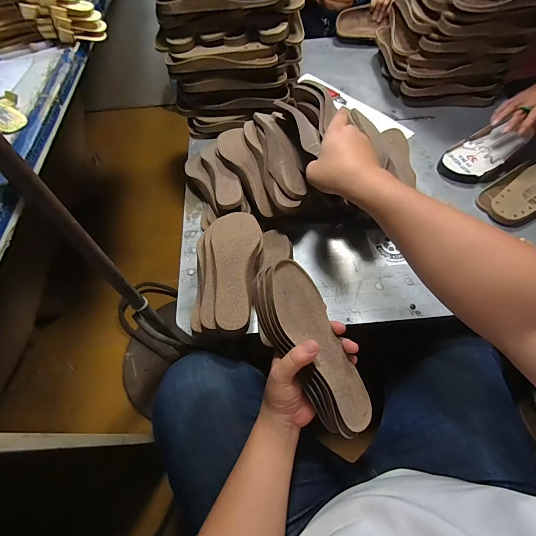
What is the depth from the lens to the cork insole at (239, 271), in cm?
52.6
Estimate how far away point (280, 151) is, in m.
0.58
